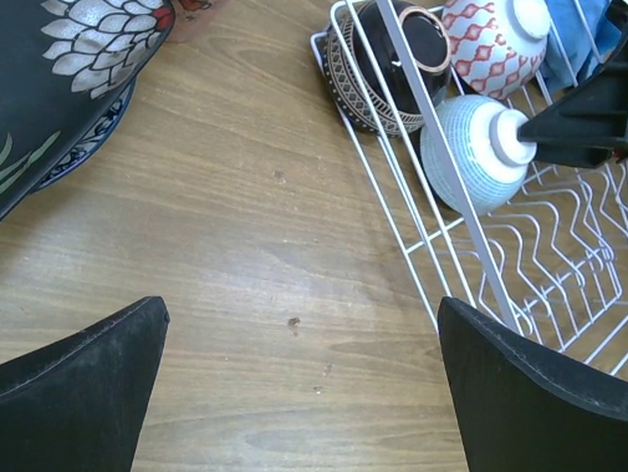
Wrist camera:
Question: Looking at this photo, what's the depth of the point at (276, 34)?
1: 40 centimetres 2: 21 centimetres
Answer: 1

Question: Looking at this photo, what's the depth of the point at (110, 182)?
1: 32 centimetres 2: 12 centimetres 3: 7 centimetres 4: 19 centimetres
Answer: 1

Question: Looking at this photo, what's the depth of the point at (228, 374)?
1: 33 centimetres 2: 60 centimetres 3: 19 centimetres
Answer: 1

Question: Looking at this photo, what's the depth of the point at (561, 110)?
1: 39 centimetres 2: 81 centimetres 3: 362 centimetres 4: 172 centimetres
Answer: 1

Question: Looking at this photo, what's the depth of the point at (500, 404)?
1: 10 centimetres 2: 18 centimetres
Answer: 1

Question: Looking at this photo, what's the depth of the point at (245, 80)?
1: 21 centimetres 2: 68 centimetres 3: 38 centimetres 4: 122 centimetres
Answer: 3

